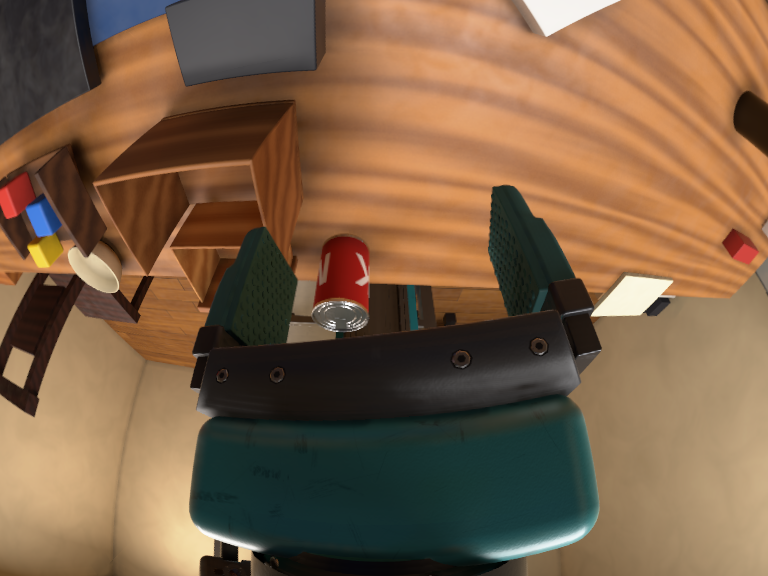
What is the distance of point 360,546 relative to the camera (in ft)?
0.135

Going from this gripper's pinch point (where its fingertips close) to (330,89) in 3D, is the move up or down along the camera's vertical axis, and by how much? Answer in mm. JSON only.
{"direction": "up", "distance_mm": 167}

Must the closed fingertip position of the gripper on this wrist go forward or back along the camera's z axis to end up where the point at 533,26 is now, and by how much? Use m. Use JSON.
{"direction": "forward", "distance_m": 0.042}

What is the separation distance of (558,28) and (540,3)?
0.092ft

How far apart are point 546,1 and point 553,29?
1.07 inches

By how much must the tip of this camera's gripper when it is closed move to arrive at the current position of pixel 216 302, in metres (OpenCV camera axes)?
(-0.060, 0.027, -0.032)

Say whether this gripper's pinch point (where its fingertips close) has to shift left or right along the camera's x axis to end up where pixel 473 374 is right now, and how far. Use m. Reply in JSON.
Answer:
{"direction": "right", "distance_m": 0.019}

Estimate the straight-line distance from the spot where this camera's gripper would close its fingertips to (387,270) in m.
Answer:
0.323

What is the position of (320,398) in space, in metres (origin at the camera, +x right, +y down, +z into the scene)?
(-0.014, 0.024, 0.063)

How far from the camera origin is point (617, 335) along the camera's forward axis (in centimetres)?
187.3

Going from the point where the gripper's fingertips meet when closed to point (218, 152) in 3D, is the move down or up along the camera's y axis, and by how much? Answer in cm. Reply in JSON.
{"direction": "up", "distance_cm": 7.2}

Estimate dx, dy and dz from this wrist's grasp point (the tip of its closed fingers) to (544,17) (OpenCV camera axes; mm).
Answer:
(135, -204, 24)

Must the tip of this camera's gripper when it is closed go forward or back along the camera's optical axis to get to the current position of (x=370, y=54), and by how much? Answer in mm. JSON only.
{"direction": "forward", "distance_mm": 86}

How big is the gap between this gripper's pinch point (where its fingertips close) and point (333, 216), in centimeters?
25.6

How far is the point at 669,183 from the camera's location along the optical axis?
0.962ft

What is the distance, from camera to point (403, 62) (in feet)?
0.729

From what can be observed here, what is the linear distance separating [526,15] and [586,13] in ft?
0.189

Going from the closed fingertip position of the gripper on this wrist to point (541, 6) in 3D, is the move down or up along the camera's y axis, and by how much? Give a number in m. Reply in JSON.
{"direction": "up", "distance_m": 0.210}

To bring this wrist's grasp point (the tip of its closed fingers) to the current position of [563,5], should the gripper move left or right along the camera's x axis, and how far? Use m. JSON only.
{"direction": "right", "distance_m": 0.152}

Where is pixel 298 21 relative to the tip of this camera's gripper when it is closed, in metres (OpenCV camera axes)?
(-0.060, -0.167, 0.020)
